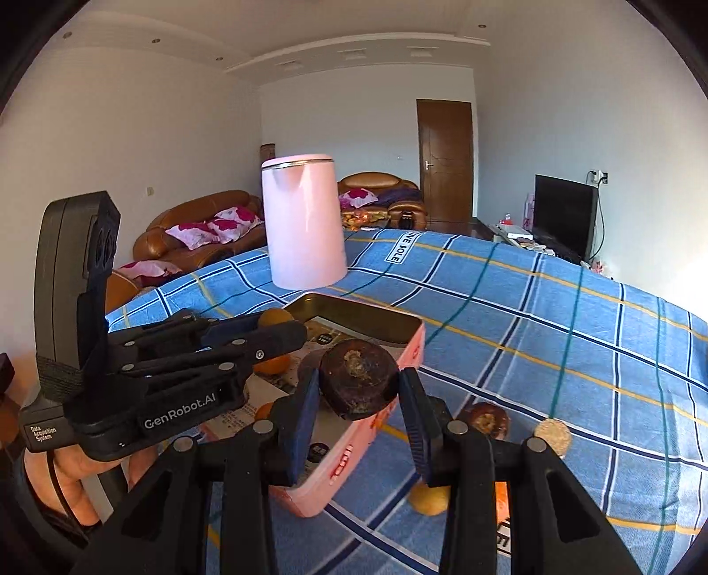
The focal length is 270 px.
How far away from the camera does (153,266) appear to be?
1.206 m

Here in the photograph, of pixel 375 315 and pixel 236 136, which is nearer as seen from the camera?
pixel 375 315

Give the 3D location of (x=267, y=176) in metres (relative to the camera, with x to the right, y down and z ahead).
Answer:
(-0.136, -0.195, 0.367)

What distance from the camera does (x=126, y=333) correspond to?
13.1cm

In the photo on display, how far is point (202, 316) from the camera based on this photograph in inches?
14.73

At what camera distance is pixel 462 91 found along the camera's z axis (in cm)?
304.3

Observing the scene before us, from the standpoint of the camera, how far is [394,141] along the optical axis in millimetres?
3631

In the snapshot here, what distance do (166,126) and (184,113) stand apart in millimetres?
369

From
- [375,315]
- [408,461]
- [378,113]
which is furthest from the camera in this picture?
[378,113]

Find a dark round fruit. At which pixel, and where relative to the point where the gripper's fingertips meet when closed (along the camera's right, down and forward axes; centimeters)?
(359,384), offset (0.0, -0.3, -1.8)

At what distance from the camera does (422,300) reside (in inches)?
14.85

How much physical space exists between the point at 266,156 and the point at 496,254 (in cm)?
454.7

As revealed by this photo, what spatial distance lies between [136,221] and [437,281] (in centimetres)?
283.5

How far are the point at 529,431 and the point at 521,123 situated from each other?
297.7 cm

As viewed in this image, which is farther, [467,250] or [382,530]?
[467,250]

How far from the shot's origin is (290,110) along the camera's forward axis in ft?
11.560

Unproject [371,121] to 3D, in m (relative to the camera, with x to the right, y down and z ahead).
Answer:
(0.225, -2.822, 3.512)

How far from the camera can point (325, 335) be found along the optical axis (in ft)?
1.033
